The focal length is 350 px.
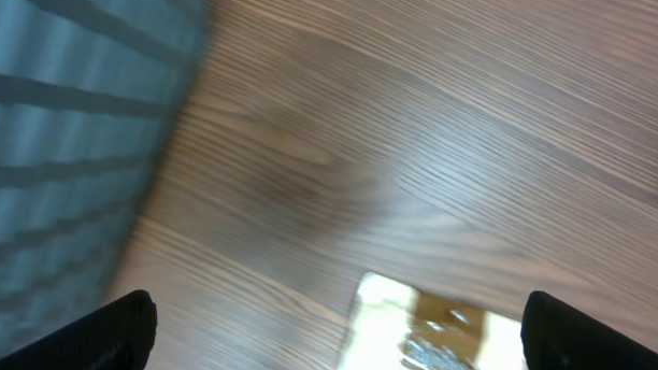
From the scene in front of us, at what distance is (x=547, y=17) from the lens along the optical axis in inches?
11.01

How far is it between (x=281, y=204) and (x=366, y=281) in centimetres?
10.1

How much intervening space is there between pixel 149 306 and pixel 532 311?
9.9 centimetres

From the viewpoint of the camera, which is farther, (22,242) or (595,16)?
(595,16)

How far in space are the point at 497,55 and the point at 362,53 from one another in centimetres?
11.1

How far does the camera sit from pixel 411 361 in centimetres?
31.5

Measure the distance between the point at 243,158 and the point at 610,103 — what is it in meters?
0.311

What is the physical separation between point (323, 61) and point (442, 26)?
102 millimetres

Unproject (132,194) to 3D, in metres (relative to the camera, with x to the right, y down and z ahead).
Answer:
(-0.149, 0.007, 0.266)

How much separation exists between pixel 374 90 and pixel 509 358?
0.266 m

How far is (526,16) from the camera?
280mm

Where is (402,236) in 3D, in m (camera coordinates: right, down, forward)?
(0.064, 0.045, 0.304)

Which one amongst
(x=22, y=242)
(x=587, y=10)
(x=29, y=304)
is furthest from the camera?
(x=587, y=10)

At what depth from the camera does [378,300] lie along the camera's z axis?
0.309m

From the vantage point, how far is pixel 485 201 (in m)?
0.297

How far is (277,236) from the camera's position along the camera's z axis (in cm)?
30.9

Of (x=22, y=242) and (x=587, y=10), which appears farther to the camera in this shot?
(x=587, y=10)

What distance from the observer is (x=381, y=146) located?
0.297m

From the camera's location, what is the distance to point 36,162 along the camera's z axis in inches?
6.07

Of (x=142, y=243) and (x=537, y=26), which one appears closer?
(x=537, y=26)

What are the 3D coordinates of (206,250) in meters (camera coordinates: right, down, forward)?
(-0.109, 0.058, 0.314)

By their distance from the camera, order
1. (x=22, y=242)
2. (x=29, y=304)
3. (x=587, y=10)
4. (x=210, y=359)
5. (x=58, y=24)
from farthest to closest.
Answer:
(x=210, y=359), (x=587, y=10), (x=29, y=304), (x=22, y=242), (x=58, y=24)

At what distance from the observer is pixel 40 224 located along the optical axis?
0.572ft
